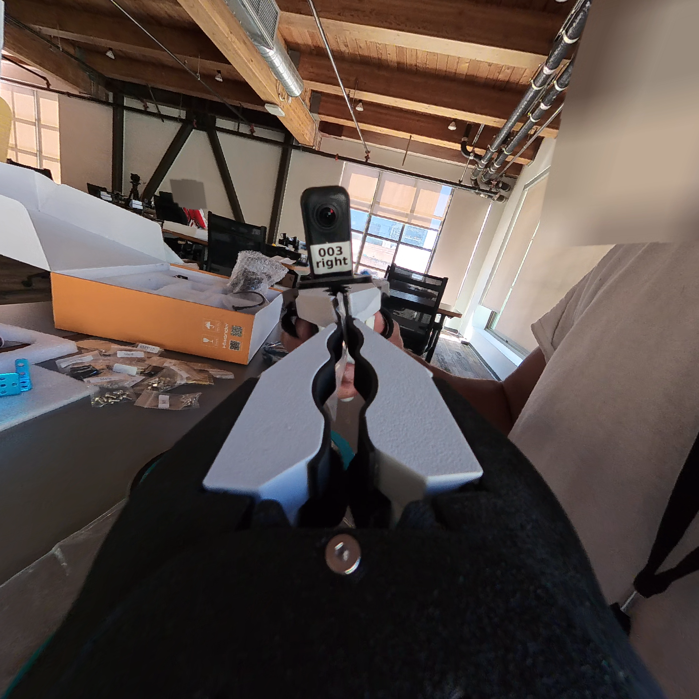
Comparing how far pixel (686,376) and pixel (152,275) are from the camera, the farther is pixel (152,275).
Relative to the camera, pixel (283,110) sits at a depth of 4442 millimetres.
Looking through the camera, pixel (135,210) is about 4728 millimetres away.
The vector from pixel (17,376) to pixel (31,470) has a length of 116 millimetres.
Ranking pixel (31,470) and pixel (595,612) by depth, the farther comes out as pixel (31,470).
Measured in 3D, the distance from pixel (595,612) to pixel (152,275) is 785 millimetres.
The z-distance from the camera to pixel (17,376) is 281 millimetres.
